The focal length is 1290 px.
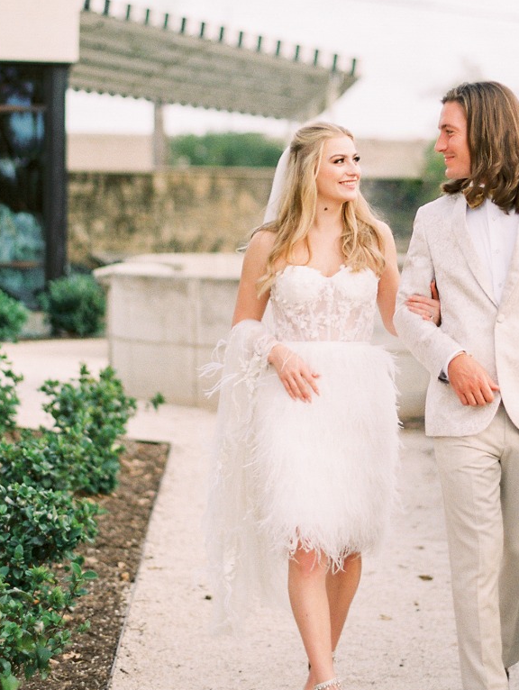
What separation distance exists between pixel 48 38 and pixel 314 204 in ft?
40.9

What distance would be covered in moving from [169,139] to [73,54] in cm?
4981

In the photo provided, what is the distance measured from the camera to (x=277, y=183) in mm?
4126

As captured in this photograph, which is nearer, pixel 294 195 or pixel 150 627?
pixel 294 195

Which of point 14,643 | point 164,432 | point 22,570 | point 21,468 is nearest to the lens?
point 14,643

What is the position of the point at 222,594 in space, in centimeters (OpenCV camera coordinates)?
(-12, 79, 430)

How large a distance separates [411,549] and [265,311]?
284cm

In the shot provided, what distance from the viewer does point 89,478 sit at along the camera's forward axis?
673 cm

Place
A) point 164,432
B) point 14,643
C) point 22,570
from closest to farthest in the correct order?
point 14,643 < point 22,570 < point 164,432

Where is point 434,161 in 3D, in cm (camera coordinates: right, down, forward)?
(335, -350, 2447)

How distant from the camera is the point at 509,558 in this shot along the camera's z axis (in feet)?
12.7

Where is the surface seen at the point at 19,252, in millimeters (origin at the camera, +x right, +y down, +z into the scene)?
(-2993, -1168, 16439)

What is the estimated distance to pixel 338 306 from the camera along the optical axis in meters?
4.04

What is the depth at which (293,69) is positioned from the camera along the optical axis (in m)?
18.9

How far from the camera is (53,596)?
4.11m

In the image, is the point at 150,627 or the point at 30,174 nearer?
the point at 150,627

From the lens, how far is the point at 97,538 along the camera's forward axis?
619 centimetres

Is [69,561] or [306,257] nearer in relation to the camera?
[306,257]

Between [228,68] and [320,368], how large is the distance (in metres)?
15.8

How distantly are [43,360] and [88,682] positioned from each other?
8.76 metres

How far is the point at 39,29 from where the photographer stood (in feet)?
51.5

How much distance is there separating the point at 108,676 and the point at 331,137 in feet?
6.51

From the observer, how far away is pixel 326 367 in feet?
13.3
